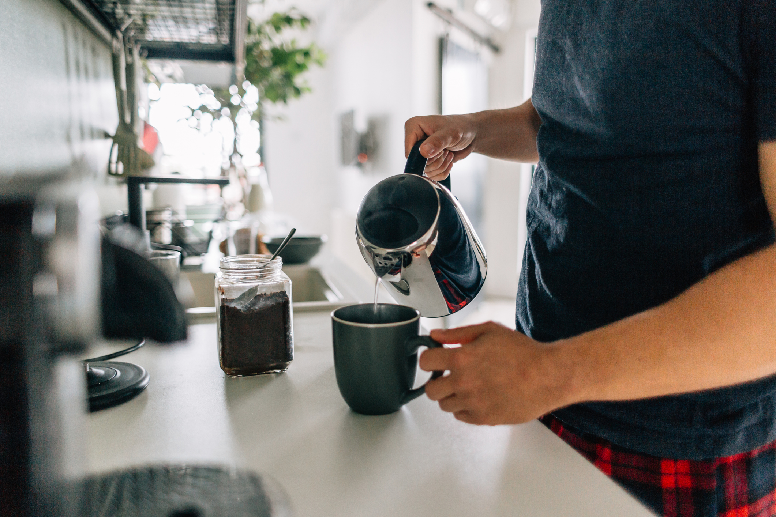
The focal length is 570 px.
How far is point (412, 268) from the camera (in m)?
0.590
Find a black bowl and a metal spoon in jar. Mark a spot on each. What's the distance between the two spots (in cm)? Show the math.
Black bowl: pixel (297, 248), depth: about 136.0 cm
Metal spoon in jar: pixel (254, 289), depth: about 67.1 cm
Gap across the image: about 8.4 cm
Depth gap = 136.0 - 67.1 = 68.9 cm
Total distance = sqrt(gap across the image^2 + depth gap^2) = sqrt(8.4^2 + 68.9^2) = 69.4 cm
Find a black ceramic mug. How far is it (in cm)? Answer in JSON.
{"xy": [378, 356], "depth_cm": 54.5}
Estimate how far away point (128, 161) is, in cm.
118.3
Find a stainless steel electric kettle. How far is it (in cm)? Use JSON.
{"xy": [420, 241], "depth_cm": 57.9}
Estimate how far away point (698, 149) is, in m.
0.578
